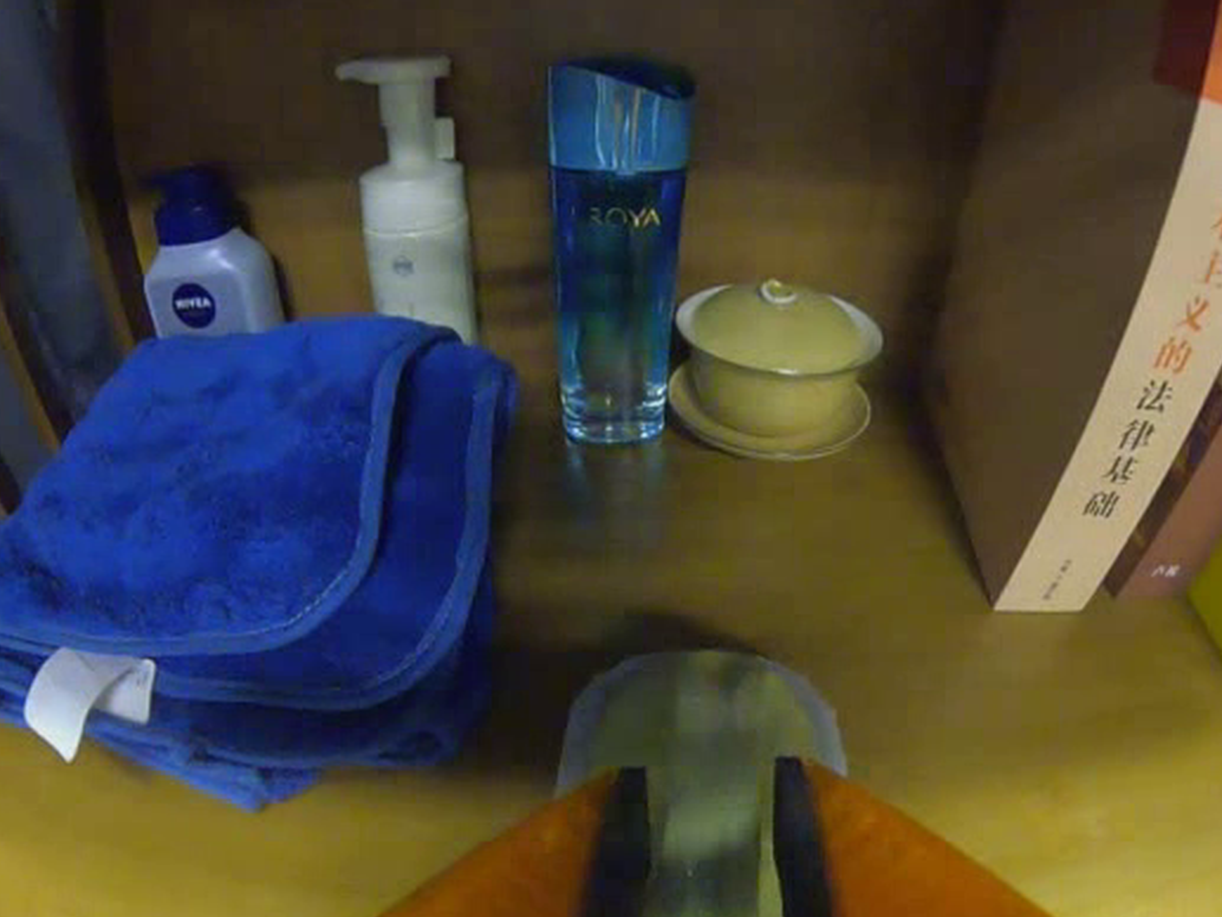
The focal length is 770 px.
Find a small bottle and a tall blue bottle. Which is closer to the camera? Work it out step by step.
Small bottle: at (213, 282), depth ~ 27.9 cm
Tall blue bottle: at (613, 98), depth ~ 22.8 cm
Depths: 22.8 < 27.9
Closer: tall blue bottle
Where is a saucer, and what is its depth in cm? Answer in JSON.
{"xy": [707, 428], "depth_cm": 32.8}
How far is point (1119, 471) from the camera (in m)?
0.226
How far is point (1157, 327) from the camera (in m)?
0.190
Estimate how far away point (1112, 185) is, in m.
0.195
